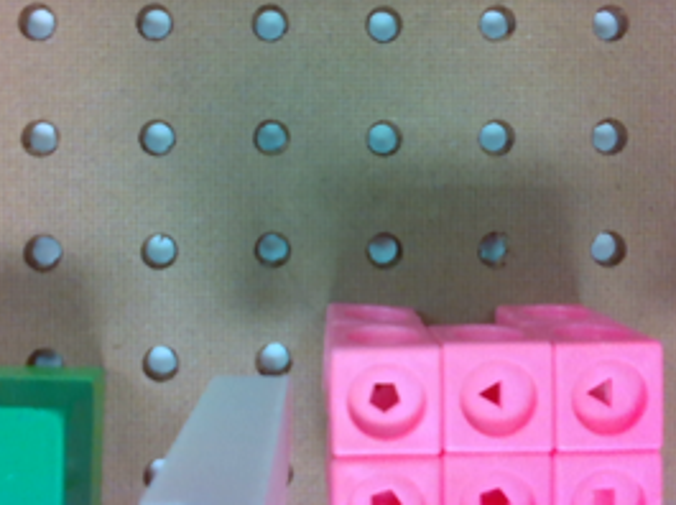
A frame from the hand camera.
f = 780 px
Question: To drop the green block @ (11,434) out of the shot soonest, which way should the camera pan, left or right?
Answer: Right

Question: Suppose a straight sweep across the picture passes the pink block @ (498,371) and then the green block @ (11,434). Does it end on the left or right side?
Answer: Left

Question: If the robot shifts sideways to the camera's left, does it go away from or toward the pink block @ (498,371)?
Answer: Away from

